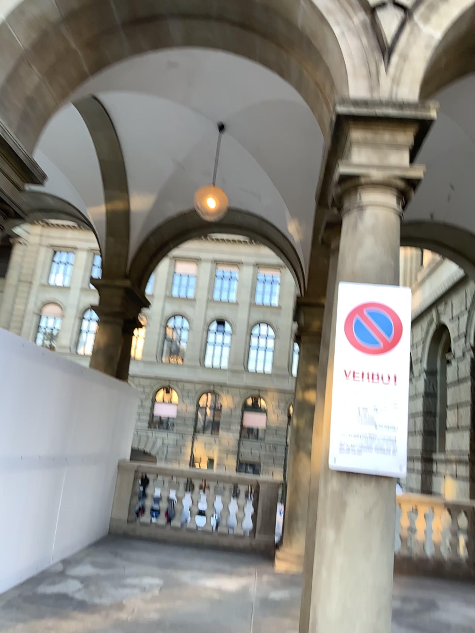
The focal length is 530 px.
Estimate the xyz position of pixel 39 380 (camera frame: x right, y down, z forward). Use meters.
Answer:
(-1.77, 0.64, 4.74)

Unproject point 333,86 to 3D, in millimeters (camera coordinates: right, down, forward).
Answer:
(694, -1592, 3756)

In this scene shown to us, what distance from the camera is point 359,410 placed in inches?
111

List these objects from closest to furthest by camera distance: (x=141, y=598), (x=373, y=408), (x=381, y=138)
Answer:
1. (x=373, y=408)
2. (x=381, y=138)
3. (x=141, y=598)

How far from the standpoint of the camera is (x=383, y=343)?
2887 millimetres

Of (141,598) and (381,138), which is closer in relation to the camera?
(381,138)

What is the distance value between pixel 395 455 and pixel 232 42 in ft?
11.2

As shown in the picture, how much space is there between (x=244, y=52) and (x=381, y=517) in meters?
3.69

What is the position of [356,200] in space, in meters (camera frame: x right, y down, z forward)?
(0.73, -0.67, 3.22)

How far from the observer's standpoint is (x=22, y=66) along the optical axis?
3980 mm

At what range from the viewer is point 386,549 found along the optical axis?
8.62 feet

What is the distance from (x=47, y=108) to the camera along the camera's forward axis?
14.6 ft

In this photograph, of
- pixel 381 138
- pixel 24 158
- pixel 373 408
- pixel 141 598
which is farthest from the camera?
pixel 141 598

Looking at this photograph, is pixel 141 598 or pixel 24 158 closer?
pixel 24 158

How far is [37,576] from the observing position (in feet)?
15.8

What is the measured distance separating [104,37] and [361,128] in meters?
2.48

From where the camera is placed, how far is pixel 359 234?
316cm

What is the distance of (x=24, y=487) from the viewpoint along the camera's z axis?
4.61 metres

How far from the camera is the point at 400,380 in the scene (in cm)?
285

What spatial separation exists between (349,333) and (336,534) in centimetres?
105

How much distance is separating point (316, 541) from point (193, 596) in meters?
2.77

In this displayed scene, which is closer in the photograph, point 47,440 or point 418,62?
point 418,62

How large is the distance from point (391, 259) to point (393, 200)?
373mm
